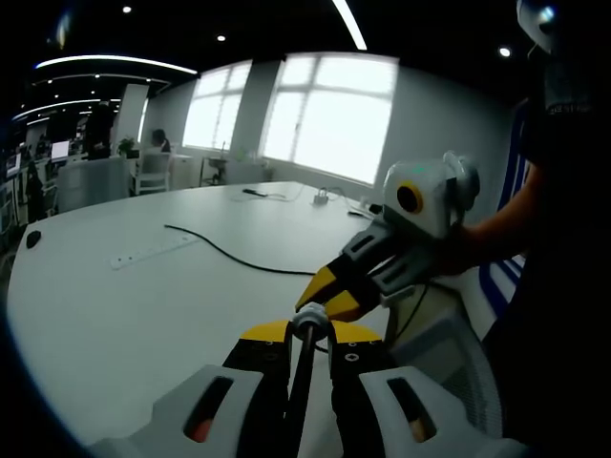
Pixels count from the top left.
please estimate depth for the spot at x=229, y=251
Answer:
approx. 0.56 m
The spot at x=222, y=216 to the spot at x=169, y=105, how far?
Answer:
approx. 6.13 m
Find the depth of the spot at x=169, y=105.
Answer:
approx. 4.01 m
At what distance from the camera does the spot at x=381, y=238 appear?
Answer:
approx. 0.19 m
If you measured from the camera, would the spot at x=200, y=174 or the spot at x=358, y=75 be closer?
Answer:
the spot at x=358, y=75
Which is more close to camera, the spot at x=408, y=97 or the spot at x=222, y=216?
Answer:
the spot at x=222, y=216
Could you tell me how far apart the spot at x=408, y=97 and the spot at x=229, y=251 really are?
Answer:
approx. 2.58 m
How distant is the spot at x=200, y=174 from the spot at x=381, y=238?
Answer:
approx. 3.65 m
